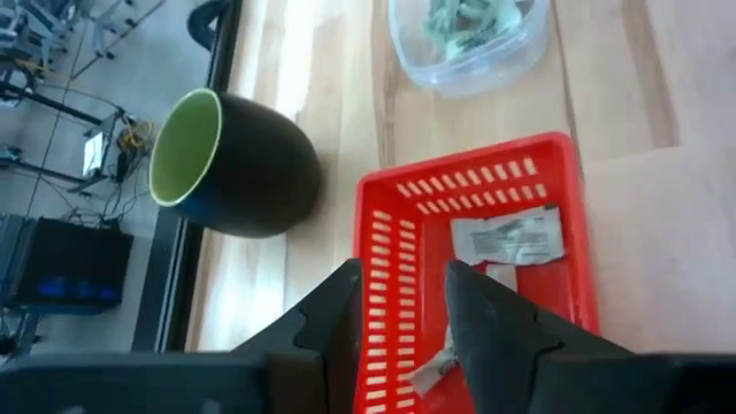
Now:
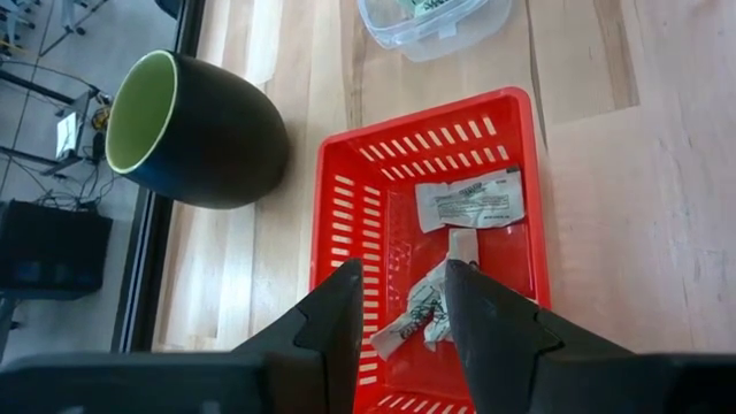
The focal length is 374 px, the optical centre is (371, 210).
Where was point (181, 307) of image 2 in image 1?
[211, 333]
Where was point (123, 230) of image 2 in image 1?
[144, 247]
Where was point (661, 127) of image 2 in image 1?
[705, 167]
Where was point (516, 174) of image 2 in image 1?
[555, 211]
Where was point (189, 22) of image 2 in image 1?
[222, 54]
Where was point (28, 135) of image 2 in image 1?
[56, 154]
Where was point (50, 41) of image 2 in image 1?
[80, 65]
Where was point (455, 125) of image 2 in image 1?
[495, 165]
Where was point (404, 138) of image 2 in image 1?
[442, 176]
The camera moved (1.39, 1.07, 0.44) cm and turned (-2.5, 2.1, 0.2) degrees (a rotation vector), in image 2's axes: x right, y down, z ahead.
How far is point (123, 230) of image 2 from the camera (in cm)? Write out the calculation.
In image 1: (144, 247)
Lens distortion: small
Without the rotation = (144, 247) rotated by (2.5, -2.1, -0.2) degrees = (126, 232)
Shift in x = 126 − 123 = 3 px, too small to triangulate
Depth by eye ≈ 214.0 cm
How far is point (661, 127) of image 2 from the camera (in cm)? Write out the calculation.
In image 1: (705, 167)
Lens distortion: small
Without the rotation = (705, 167) rotated by (2.5, -2.1, -0.2) degrees = (683, 151)
Shift in y = 151 − 127 = 24 px
Pixels from centre = 151 − 210 = -59 px
Depth = (focal length × move down − pixels from centre × move ahead) / shift = (374 × 1.07 − (-59) × 0.44) / 24 = (400.18 − (-25.96)) / 24 = 426.14 / 24 = 17.8 cm
